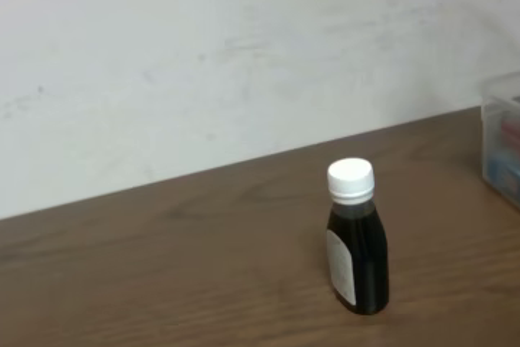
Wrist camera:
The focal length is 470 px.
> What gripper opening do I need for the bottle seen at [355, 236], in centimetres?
3.9 centimeters
